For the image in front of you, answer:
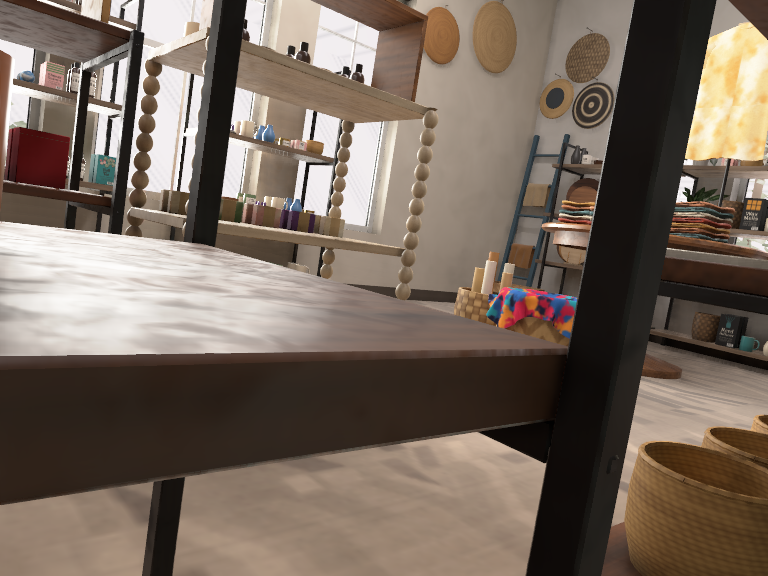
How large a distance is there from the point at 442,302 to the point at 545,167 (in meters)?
1.693

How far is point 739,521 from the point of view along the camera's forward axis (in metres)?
0.695

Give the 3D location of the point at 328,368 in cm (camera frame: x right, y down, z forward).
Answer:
(-1.5, 2.2, 15.8)

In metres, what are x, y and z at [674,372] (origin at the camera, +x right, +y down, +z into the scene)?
(1.571, 0.457, 3.177)

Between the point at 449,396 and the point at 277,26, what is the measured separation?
4.208m

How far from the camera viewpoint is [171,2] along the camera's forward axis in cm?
878.8

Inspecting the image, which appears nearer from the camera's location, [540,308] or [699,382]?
[540,308]

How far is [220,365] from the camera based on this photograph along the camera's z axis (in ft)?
0.452

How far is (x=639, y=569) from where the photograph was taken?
78.6 cm

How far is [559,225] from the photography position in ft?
10.416

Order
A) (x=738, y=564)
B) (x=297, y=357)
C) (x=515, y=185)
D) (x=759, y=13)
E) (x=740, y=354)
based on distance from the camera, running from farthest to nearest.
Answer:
(x=515, y=185) > (x=740, y=354) > (x=759, y=13) > (x=738, y=564) > (x=297, y=357)

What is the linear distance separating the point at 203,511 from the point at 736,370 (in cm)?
392.4

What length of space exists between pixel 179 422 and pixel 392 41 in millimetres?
1767

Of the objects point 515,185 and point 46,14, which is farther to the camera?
point 515,185

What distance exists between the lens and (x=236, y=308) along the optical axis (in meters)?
0.207

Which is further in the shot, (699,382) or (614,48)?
(614,48)

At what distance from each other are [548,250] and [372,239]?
187.7cm

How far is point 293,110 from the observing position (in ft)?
13.429

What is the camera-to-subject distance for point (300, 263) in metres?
4.342

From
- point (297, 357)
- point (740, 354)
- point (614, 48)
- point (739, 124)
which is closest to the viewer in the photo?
point (297, 357)

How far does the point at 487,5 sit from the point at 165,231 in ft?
11.105

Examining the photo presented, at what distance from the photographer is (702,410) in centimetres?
251.4

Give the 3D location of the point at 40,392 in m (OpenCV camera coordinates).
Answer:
(-0.067, 0.020, 0.114)
